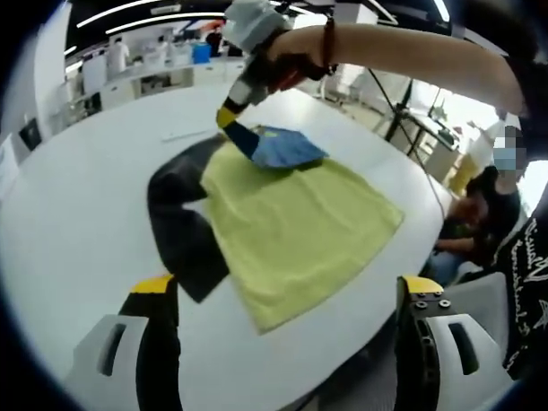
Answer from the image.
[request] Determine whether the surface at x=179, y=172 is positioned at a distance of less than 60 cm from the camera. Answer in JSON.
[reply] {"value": true}
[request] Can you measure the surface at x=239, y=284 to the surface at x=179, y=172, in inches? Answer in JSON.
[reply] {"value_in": 8.7}
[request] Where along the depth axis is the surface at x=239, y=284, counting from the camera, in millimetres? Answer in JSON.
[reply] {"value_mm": 216}
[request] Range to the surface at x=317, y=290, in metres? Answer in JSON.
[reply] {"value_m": 0.221}
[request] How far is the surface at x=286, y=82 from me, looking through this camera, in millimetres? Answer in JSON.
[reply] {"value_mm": 214}
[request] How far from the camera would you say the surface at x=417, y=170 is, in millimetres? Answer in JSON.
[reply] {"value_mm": 514}
